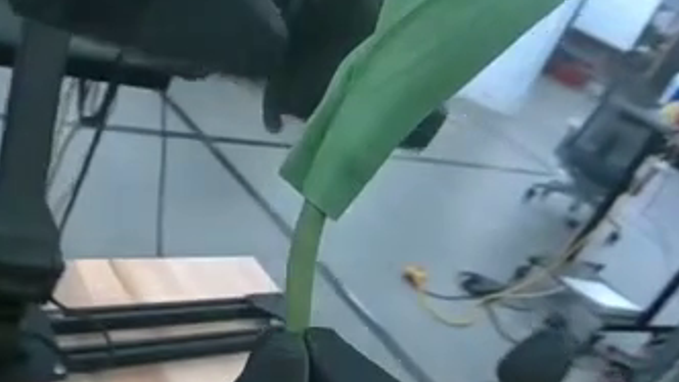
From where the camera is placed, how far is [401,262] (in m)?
3.179

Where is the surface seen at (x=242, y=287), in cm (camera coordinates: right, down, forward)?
(-12.8, 12.5, 85.1)

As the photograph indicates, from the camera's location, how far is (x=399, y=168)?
14.101 ft

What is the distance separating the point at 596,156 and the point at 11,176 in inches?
168.34

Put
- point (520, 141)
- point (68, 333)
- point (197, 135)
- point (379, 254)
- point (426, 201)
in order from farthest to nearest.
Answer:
point (520, 141)
point (426, 201)
point (197, 135)
point (379, 254)
point (68, 333)

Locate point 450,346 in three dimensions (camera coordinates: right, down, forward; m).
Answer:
(0.434, 0.626, 2.713)

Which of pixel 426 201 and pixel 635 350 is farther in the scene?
pixel 426 201

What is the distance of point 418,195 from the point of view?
13.168 feet

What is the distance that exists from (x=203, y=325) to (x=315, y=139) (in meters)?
0.666

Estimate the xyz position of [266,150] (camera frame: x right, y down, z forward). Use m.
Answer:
(-0.414, -0.223, 3.682)

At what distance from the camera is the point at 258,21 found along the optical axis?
154mm

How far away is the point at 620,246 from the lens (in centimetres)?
421.4

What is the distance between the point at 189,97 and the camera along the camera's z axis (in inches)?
150.46

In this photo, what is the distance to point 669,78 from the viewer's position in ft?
10.666

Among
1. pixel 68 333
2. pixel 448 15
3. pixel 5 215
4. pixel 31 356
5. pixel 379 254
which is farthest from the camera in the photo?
pixel 379 254

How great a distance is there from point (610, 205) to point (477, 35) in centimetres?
377.5

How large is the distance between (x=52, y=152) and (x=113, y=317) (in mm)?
233

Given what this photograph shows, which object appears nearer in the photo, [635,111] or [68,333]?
[68,333]

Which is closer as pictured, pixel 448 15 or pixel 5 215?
pixel 448 15

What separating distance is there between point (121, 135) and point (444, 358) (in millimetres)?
1775

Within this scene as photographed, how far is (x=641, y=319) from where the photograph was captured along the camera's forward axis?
3398 mm

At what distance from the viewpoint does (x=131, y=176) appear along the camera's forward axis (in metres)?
2.788

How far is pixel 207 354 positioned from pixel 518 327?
2.617 metres
